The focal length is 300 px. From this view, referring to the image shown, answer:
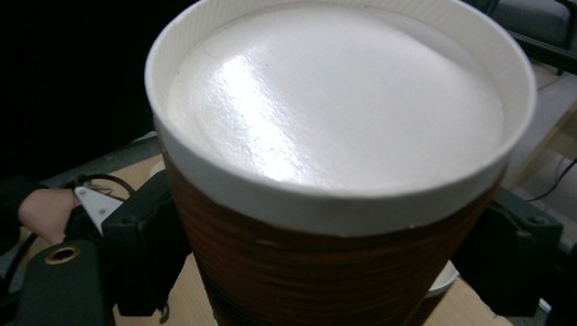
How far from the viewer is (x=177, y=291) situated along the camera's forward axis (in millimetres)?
483

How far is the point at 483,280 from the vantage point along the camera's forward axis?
76 millimetres

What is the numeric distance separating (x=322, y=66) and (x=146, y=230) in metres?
0.055

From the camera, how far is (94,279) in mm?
56

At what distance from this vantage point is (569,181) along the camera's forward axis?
159.7 cm

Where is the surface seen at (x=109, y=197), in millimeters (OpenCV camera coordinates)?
(-201, 39, 339)

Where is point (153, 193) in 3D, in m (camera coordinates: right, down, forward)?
(-0.034, 0.008, 0.076)

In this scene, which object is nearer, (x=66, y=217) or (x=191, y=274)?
(x=66, y=217)

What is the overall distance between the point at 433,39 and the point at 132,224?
8.5 cm

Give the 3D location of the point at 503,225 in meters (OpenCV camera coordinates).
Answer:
(0.049, 0.014, 0.069)

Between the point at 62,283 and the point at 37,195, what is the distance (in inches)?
17.79

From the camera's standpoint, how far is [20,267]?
1.661 ft

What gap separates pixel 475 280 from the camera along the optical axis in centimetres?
7.8

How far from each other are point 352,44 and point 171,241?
67mm

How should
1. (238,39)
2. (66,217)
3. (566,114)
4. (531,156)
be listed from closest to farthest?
(238,39) < (66,217) < (566,114) < (531,156)

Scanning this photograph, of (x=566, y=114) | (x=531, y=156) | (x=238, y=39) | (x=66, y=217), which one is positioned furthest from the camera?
(x=531, y=156)

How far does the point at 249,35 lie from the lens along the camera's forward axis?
77 mm

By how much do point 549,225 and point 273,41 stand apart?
0.247ft

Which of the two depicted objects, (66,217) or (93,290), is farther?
(66,217)

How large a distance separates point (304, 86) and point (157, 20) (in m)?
1.179

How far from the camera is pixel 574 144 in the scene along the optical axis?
118.4 centimetres

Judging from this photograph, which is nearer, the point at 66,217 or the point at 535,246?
the point at 535,246

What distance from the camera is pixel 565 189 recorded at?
155.5cm
